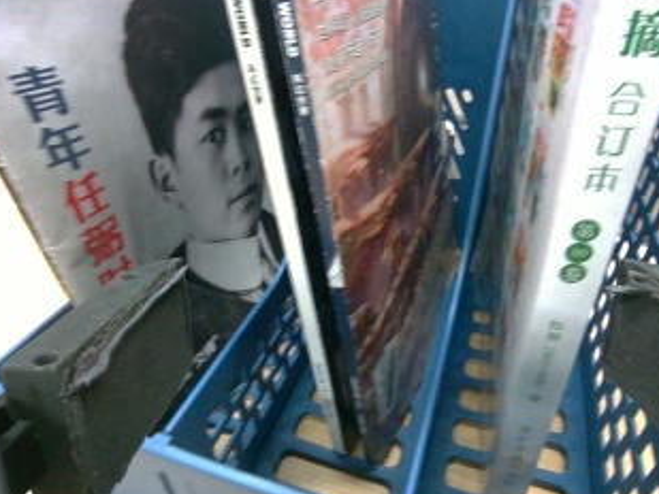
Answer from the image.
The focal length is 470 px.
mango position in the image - not in the image
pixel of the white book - (587, 205)
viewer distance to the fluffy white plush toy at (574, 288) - can't see any fluffy white plush toy
